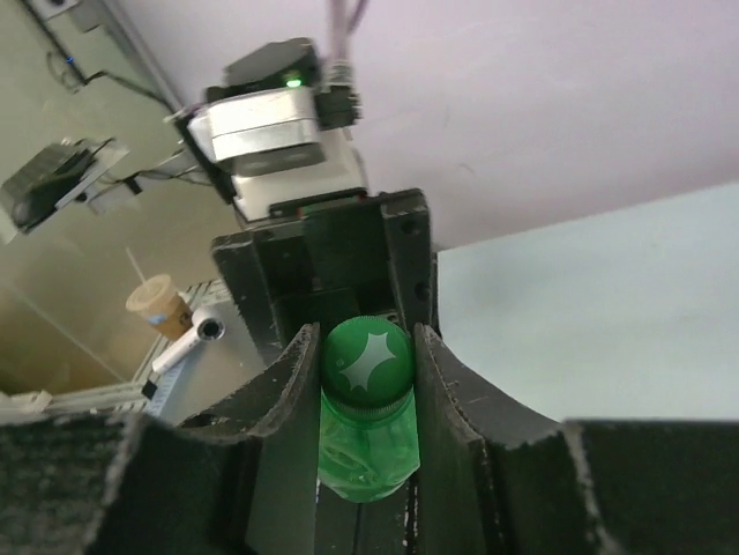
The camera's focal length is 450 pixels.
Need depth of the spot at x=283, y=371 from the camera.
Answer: 10.0 cm
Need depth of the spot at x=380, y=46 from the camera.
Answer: 66.6 cm
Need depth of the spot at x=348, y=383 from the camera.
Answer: 14.0 cm
